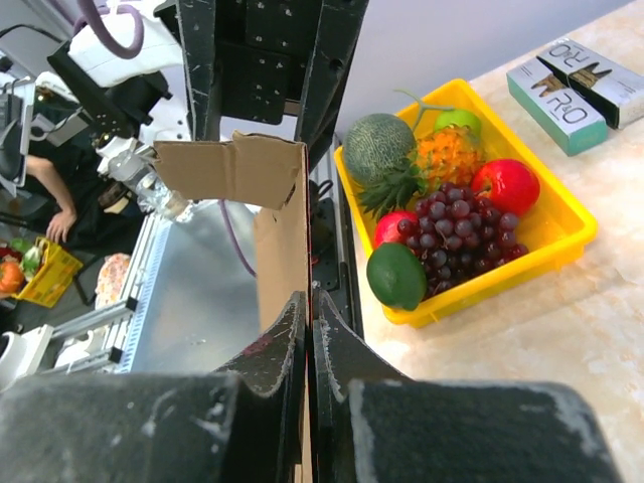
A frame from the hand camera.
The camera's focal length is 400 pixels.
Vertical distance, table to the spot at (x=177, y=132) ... 11.2 inches
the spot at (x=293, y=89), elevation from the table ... 14.2 inches
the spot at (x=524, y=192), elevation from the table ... 2.5 inches
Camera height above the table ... 18.4 inches
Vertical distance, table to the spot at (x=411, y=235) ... 3.4 inches
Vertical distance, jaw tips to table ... 14.0 inches
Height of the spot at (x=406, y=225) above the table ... 3.8 inches
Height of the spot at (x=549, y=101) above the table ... 1.6 inches
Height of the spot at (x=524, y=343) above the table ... 0.0 inches
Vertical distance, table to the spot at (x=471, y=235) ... 3.2 inches
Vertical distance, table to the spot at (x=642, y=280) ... 0.0 inches
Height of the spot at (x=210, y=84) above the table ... 15.8 inches
